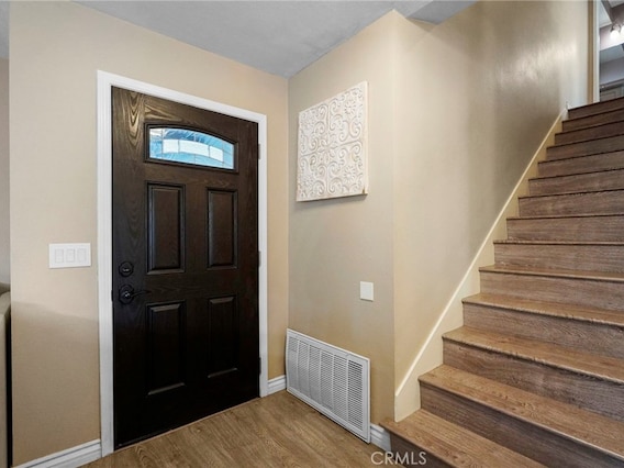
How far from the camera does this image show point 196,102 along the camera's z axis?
216 centimetres

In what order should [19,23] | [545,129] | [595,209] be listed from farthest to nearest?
[545,129] > [595,209] > [19,23]

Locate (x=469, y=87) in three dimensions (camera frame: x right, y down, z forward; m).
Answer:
(1.12, -1.04, 2.22)

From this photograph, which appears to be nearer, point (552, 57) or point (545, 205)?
point (545, 205)

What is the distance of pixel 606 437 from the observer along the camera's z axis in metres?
1.24

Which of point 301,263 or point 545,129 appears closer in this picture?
point 301,263

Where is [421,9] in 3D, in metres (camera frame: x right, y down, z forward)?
(0.61, -1.25, 1.75)

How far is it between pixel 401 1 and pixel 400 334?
71.9 inches

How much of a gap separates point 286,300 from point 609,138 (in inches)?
129

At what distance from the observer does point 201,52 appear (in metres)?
2.19

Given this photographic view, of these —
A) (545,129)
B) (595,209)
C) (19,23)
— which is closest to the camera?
(19,23)

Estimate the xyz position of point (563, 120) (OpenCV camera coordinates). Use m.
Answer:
(2.90, -1.31, 3.55)

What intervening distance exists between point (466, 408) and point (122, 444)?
1.92m

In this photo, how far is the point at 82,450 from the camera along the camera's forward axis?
178 centimetres

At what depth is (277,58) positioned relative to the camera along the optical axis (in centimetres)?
229

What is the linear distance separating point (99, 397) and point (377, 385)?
1560 millimetres

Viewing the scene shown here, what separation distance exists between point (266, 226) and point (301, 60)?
4.05 ft

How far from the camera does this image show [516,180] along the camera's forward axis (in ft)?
9.04

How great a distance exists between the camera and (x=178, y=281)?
2.08m

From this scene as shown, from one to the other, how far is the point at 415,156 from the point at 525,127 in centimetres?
178

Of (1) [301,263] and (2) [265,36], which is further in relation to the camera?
(1) [301,263]

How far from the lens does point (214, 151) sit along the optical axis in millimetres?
2237

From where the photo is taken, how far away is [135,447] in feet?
6.17
